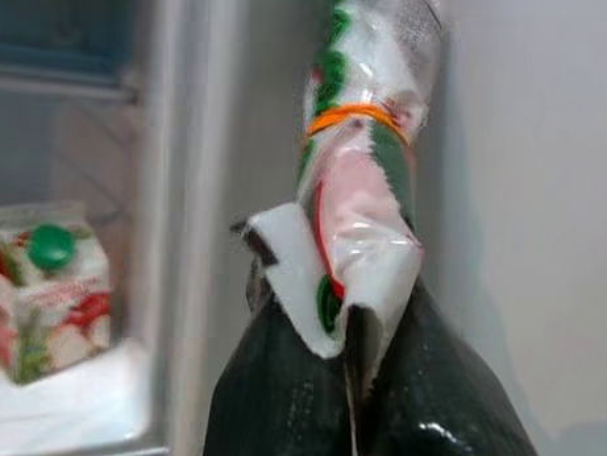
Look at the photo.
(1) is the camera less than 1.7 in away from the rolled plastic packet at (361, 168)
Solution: No.
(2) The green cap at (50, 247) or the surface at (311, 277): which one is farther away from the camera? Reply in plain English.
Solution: Comparing how far the green cap at (50, 247) and the surface at (311, 277) are from the camera, the farther is the green cap at (50, 247).
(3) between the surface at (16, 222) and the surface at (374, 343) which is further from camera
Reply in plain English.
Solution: Between the surface at (16, 222) and the surface at (374, 343), the object deeper in the scene is the surface at (16, 222).
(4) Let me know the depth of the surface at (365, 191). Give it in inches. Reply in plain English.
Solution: The surface at (365, 191) sits 3 in from the camera.
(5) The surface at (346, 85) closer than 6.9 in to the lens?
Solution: Yes.
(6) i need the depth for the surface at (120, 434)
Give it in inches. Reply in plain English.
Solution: Along the camera's viewing axis, the surface at (120, 434) is 12 in out.
